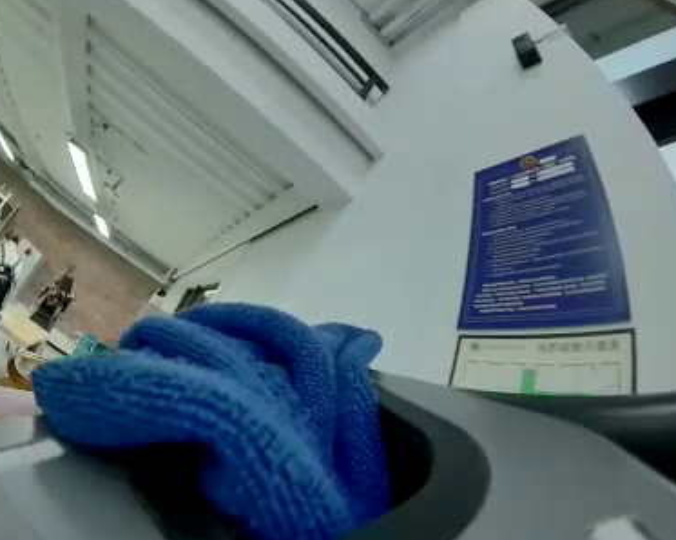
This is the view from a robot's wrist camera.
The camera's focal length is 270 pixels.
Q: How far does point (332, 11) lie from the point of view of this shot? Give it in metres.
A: 1.917
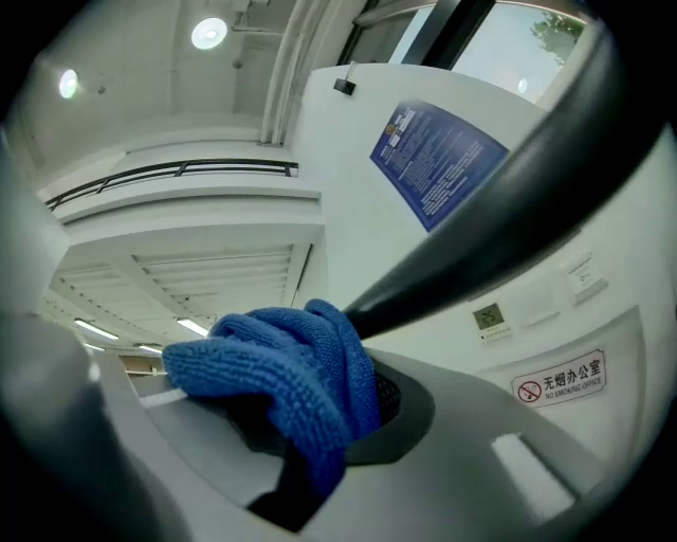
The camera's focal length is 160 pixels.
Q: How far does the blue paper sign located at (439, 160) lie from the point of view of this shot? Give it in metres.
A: 0.355
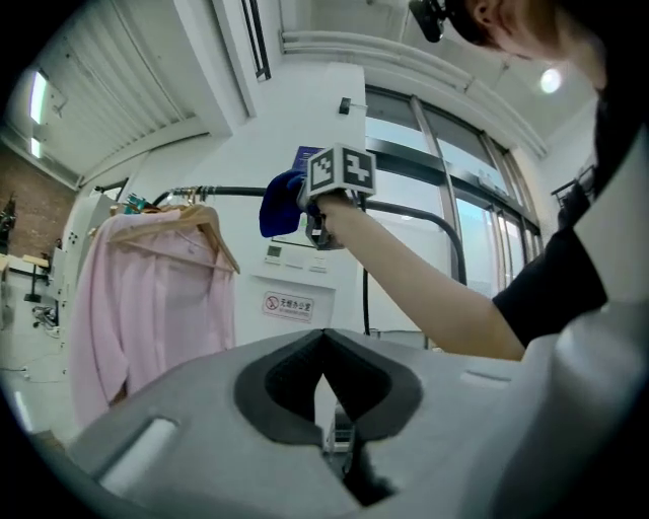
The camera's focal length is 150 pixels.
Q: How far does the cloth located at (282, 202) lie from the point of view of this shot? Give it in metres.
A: 0.301
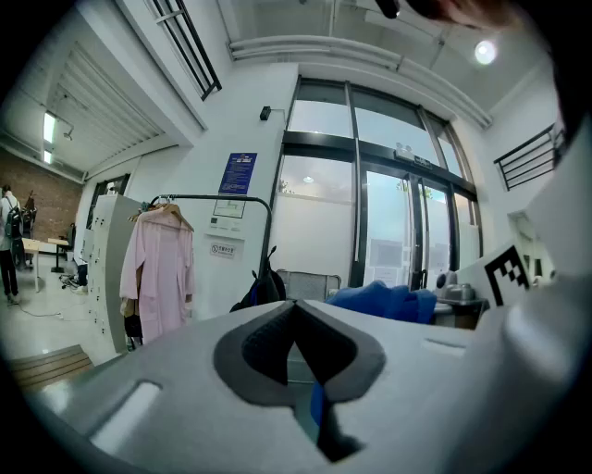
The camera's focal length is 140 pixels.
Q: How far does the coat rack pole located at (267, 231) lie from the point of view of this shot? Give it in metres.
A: 0.716
